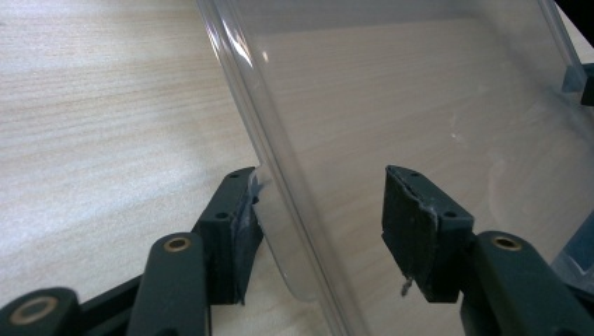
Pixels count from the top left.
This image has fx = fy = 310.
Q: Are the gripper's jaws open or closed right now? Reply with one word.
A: Open
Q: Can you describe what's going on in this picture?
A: Two black gripper fingers reach in from the bottom of the view, one on each side of the edge of a clear plastic object. The plastic looks like a shallow lid or container with a raised rim, and it rests over a pale surface with a wood-grain look.
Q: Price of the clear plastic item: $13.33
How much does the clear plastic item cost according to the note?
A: The clear plastic item costs $13.33.
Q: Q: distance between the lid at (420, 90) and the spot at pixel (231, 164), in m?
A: 0.140
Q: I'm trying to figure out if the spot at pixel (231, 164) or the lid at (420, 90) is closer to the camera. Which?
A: spot at pixel (231, 164)
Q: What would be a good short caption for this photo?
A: Black gripper at a clear plastic edge
